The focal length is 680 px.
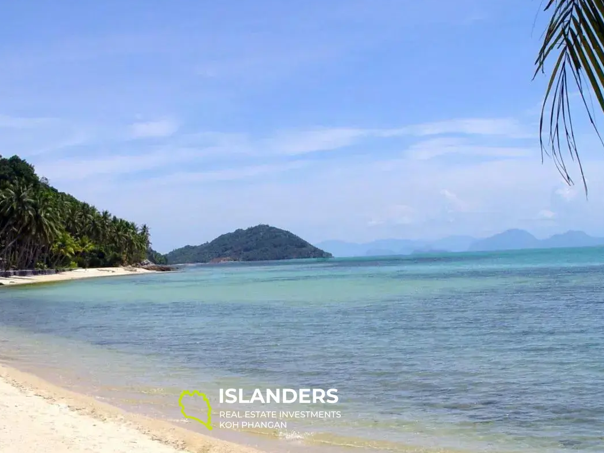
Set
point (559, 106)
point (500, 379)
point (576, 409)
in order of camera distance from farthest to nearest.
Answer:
point (500, 379), point (576, 409), point (559, 106)

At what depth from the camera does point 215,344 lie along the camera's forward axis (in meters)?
19.5

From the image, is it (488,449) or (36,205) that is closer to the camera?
(488,449)

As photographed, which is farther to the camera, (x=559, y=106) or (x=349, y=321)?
(x=349, y=321)

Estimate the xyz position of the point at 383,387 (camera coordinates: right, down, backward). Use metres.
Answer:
(1.51, 3.01, -12.90)

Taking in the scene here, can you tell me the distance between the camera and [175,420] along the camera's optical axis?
10134 mm

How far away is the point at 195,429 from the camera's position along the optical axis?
9619 mm

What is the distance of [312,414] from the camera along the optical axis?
10.7 meters

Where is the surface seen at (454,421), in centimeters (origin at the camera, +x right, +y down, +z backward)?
(225, 290, -1029)

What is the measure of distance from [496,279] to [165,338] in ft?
142

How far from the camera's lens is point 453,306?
104ft

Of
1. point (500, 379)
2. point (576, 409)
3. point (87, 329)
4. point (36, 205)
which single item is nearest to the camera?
point (576, 409)

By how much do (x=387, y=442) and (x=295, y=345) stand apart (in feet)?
33.0

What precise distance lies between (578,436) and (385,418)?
264 centimetres

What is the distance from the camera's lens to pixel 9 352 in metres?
17.7

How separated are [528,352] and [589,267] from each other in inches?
2499

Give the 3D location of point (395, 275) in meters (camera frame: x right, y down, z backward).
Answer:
(10.59, 5.55, -78.47)

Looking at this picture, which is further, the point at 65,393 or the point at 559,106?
the point at 65,393

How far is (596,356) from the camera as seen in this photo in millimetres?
16594

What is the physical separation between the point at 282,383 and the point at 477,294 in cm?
2889

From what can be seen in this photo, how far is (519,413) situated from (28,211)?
74.3m

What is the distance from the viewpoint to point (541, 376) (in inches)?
553

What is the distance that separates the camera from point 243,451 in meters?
8.48
